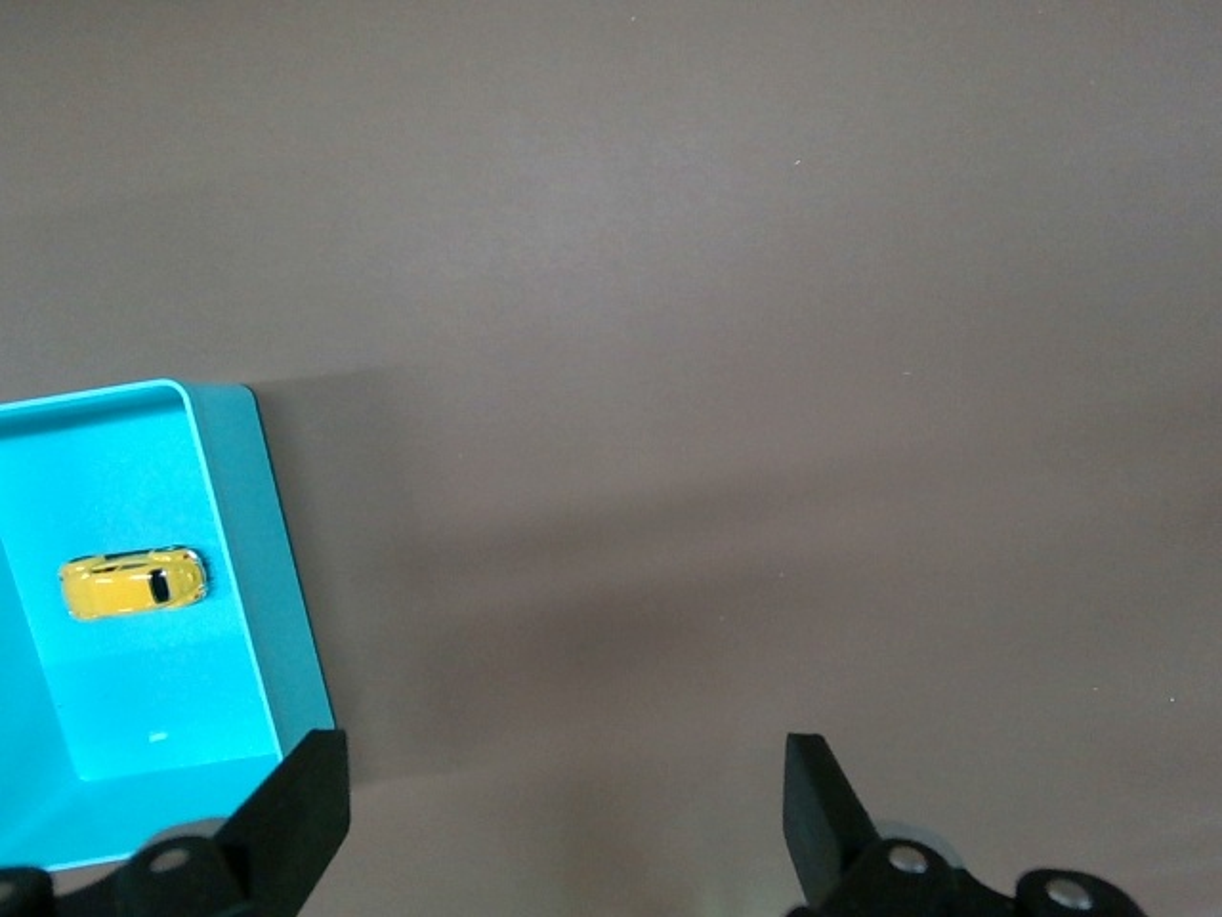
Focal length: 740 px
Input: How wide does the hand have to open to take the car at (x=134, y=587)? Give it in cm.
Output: 4.7
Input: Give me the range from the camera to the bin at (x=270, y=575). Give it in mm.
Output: 537
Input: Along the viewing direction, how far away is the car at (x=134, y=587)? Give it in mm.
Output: 547
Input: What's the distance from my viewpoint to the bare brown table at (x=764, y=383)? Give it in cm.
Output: 55.8
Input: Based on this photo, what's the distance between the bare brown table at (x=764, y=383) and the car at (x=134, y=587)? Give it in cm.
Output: 49.5
